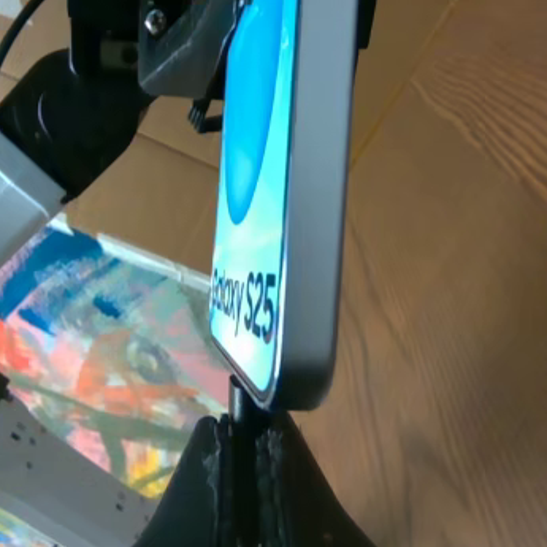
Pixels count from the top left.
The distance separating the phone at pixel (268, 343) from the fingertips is 0.034 m.
